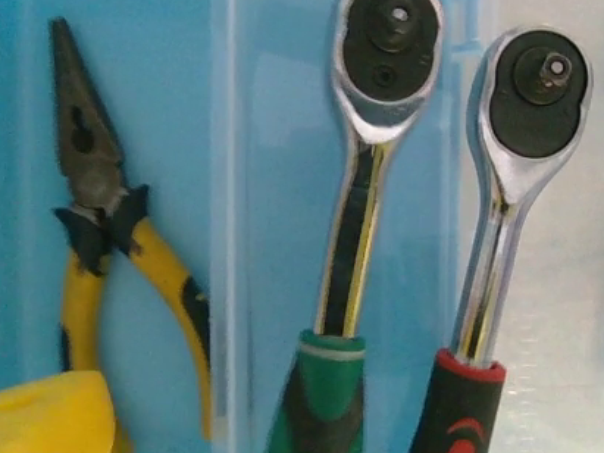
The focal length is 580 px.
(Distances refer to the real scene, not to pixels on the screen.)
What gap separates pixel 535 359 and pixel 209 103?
0.16 meters

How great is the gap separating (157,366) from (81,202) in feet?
0.22

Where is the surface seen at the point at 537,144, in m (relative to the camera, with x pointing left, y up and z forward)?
(-0.056, 0.019, 0.132)

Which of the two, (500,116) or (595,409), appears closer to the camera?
(500,116)

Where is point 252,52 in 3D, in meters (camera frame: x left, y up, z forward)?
(0.019, 0.066, 0.216)

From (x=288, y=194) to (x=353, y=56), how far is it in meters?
0.10

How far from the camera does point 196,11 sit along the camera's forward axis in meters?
0.21

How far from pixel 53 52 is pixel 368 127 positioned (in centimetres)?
13.5

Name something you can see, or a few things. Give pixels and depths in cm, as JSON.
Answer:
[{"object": "red-handled ratchet", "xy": [495, 269], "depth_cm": 13.9}, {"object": "yellow-handled pliers", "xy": [85, 283], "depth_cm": 21.3}, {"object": "green-handled ratchet", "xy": [360, 269], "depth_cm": 14.0}]

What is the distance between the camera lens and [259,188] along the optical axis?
0.22 m

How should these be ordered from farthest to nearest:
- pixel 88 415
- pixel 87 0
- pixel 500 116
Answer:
pixel 87 0 → pixel 500 116 → pixel 88 415

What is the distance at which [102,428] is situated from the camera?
9.5 cm

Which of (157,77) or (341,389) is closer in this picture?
(341,389)

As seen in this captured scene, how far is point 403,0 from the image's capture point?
12.8 cm

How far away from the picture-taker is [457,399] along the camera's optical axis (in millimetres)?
137

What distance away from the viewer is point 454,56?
0.21 m

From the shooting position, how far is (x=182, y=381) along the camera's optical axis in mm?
226

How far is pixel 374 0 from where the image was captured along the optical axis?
0.13m
